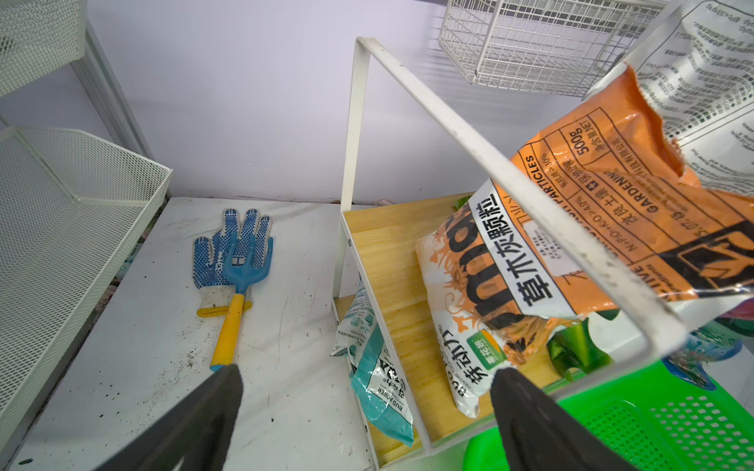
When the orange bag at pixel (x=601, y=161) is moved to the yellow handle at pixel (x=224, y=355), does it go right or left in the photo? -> left
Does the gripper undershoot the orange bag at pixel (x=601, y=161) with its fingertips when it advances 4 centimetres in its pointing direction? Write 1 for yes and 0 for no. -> 1
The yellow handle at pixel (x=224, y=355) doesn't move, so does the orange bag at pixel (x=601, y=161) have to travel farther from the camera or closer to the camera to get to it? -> farther
